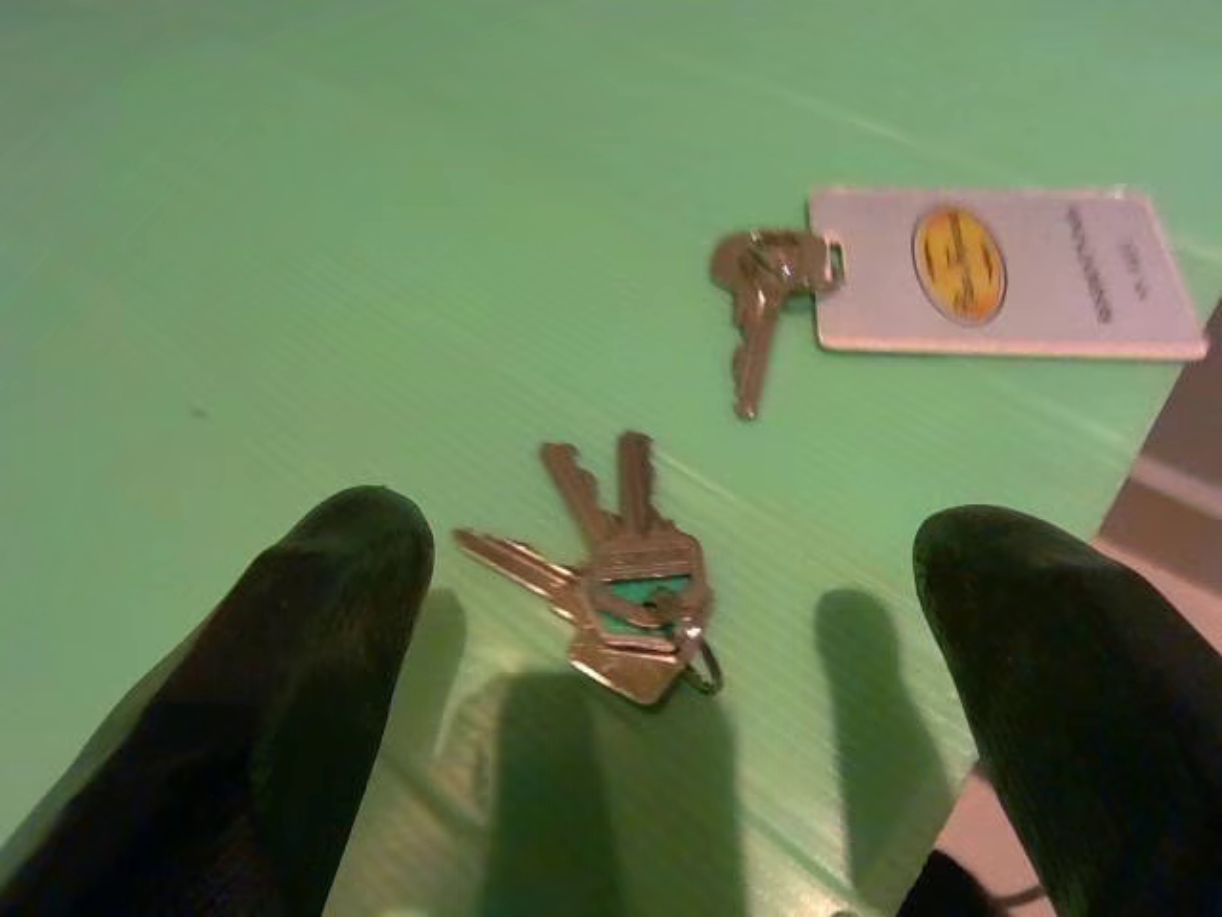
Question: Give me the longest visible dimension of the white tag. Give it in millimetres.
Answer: about 80 mm

